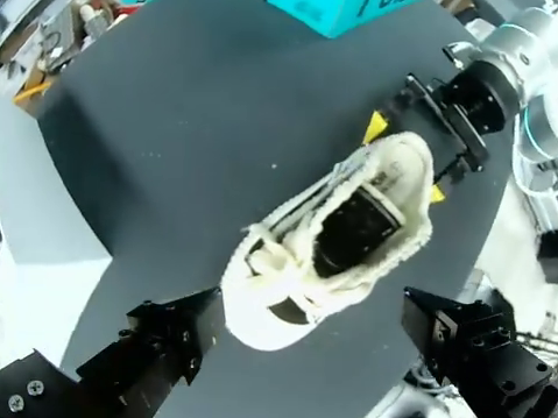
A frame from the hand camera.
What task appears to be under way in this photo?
Robotic grippers appear to be handling a shoe on a table.

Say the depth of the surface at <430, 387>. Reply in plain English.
66.0 cm.

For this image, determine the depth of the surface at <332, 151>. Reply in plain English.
It's roughly 26.2 cm from the lens.

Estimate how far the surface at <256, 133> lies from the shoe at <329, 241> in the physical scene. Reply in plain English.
My estimate is 14.0 cm.

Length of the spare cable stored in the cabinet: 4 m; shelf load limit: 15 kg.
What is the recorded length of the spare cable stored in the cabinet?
4 m

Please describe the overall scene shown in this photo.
A pale shoe with a dark interior is positioned over a dark grey surface, with black gripper jaws visible at the lower edge of the view. Another robotic arm, in white and black with yellow-tipped fingers, reaches in from the upper right. Part of a teal box is visible at the top, and assorted items are gathered in the upper left corner.

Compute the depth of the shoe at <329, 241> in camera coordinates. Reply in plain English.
That's 18.7 cm.

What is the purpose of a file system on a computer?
A file system organises how data is stored, named and retrieved on a storage device.

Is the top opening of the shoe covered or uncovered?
The top opening of the shoe is uncovered, and its interior is visible.

